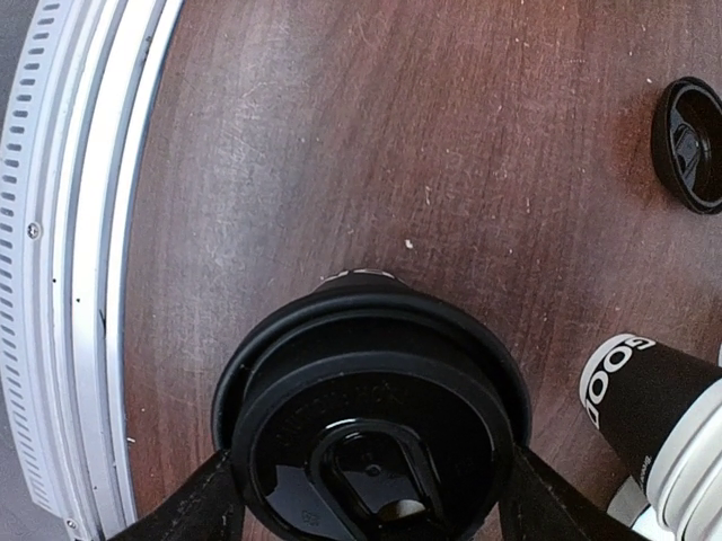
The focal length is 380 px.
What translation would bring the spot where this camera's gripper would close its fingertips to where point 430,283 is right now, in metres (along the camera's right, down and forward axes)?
(0.032, -0.046, 0.108)

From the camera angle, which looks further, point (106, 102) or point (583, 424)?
point (583, 424)

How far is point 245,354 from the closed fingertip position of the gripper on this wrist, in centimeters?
4.6

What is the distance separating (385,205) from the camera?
0.191 meters

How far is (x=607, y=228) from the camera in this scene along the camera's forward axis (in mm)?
197

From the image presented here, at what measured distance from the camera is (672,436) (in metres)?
0.119

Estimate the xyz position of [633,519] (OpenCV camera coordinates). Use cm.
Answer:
(20.5, 19.3, 19.9)

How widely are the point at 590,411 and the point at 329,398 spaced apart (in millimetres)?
199

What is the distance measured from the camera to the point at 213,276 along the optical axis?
195mm

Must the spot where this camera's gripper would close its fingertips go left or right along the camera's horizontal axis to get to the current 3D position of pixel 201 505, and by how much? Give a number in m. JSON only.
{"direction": "left", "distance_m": 0.038}

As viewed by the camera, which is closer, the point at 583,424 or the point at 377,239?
the point at 377,239

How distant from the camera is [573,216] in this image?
0.196m

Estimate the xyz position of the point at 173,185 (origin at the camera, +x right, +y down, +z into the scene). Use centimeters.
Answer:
(-10.4, -4.4, 18.5)

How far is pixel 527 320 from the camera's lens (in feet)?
0.676

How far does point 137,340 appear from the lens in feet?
0.658

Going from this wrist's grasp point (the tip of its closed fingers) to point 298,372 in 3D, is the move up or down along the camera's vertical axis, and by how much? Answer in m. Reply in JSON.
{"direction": "up", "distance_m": 0.032}

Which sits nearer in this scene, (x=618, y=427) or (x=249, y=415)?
(x=249, y=415)

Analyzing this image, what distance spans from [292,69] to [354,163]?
6.0 centimetres

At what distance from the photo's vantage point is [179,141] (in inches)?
7.12

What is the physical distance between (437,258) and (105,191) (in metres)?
0.192

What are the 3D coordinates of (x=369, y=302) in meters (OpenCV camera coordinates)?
(0.001, 0.008, 0.090)

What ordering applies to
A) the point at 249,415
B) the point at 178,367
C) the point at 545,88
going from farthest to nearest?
the point at 178,367
the point at 545,88
the point at 249,415

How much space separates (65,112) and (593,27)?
328 millimetres

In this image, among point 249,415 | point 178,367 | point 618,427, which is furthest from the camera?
point 178,367

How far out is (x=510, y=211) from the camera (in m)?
0.194

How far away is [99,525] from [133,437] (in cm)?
14.2

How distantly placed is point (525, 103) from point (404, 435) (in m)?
0.181
